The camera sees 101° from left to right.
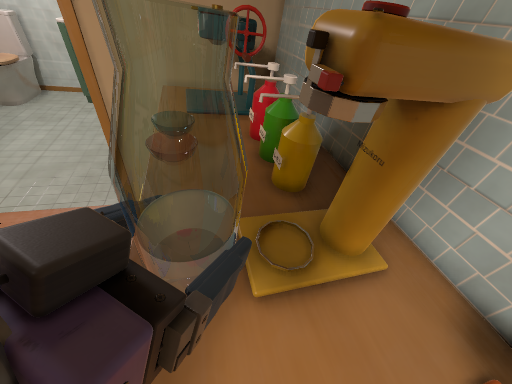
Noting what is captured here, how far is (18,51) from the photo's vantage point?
7.745 feet

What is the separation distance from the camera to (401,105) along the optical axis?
23.2 cm

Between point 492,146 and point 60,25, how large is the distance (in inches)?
133.12

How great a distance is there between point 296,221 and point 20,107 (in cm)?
347.3

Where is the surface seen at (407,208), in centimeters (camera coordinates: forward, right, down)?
(44.8, 32.2, 3.5)

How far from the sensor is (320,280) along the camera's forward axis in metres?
0.334

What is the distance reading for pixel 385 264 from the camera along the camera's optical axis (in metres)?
0.372

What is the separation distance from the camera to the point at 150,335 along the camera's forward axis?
8.2 cm

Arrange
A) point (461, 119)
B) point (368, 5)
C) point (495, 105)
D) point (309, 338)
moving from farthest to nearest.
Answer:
point (495, 105) → point (309, 338) → point (461, 119) → point (368, 5)

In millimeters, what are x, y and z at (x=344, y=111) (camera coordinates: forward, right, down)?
(182, 77, -70)

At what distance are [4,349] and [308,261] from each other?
0.333 meters

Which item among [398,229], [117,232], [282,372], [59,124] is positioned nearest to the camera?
[117,232]

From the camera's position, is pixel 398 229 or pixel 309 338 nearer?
pixel 309 338

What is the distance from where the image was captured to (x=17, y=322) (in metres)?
0.070

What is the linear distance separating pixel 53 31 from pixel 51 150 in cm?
170.1

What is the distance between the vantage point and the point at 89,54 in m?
0.867

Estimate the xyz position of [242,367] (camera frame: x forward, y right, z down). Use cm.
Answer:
(24.9, -1.6, 20.8)

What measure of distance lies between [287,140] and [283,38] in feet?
2.564

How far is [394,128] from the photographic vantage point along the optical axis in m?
0.243

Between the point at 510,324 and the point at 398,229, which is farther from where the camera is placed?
the point at 398,229

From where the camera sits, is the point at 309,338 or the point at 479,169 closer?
the point at 309,338

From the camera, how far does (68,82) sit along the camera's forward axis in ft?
9.151

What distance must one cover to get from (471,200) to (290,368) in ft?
1.244
